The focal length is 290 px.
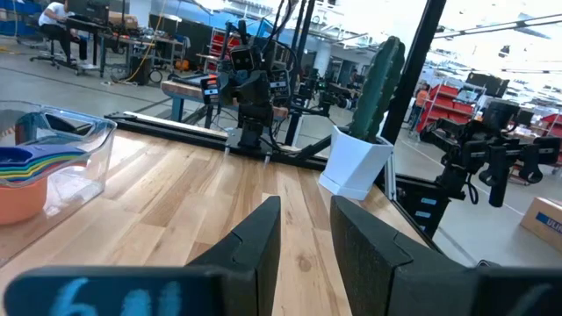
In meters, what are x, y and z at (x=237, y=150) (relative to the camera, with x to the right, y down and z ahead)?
(-0.119, -0.026, 0.750)

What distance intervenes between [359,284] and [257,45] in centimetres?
61.3

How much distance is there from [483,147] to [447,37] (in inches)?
194.16

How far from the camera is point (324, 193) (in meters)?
0.65

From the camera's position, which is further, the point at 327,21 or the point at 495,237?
the point at 327,21

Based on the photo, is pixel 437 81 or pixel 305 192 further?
pixel 437 81

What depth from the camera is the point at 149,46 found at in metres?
4.36

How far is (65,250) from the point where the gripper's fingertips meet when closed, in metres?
0.34

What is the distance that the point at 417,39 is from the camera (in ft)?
2.24

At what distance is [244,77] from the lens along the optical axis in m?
0.59

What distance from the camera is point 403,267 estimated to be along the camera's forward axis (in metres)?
0.06

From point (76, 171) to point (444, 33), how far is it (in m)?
5.62

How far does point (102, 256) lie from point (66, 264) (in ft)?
0.11

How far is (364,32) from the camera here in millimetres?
4215

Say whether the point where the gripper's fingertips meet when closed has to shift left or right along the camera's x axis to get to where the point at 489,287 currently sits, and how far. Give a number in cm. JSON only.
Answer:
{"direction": "right", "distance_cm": 1.7}

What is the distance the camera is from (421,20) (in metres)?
0.68

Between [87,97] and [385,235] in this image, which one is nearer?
[385,235]

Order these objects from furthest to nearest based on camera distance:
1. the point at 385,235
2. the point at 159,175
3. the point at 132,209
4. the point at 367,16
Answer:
the point at 367,16 → the point at 159,175 → the point at 132,209 → the point at 385,235

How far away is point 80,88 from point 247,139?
428.9 centimetres

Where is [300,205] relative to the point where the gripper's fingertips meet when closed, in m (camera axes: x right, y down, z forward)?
(0.025, 0.070, 0.452)

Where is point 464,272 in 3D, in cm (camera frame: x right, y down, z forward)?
(2.6, 1.6, 4.0)

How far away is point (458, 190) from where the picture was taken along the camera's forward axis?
827mm

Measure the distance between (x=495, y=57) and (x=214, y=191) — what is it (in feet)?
18.26

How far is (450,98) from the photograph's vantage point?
462.1 cm

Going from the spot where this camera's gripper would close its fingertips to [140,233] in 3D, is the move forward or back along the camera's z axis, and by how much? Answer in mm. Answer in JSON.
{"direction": "forward", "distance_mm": 265}

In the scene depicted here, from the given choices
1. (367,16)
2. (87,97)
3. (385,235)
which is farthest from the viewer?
(367,16)

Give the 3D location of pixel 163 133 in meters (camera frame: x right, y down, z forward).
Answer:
(-0.316, -0.071, 0.752)
